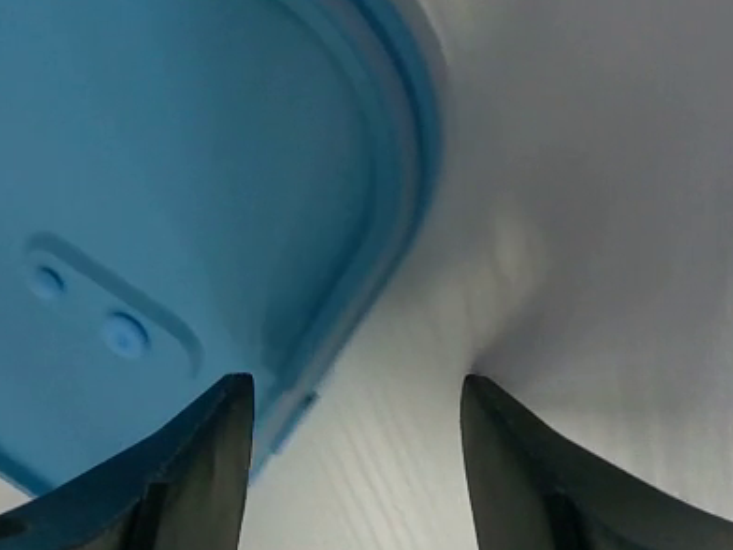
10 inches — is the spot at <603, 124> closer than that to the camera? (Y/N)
Y
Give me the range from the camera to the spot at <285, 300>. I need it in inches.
5.7 inches
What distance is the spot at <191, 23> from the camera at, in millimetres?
122 millimetres
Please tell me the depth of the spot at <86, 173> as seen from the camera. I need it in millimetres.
147 millimetres
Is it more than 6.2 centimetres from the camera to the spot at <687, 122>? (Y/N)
Y
